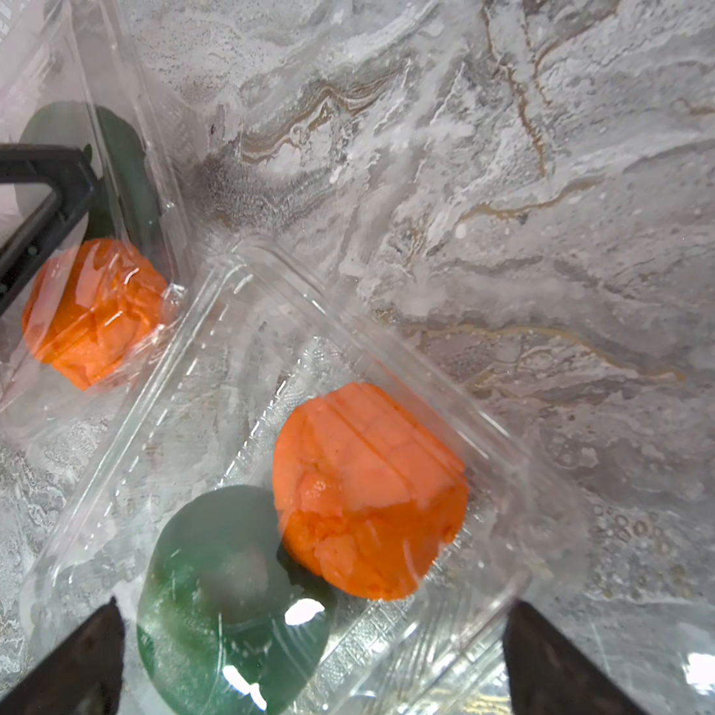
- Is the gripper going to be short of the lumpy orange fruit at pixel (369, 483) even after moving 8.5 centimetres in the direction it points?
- no
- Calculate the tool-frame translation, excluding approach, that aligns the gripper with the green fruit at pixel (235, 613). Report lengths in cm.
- left 2.2 centimetres; down 2.9 centimetres
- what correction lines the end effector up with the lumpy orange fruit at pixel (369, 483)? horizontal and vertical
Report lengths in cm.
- right 1.7 centimetres; up 0.9 centimetres
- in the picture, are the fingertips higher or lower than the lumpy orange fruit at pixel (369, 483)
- lower
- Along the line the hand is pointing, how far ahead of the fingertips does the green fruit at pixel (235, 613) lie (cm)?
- 2.5 centimetres
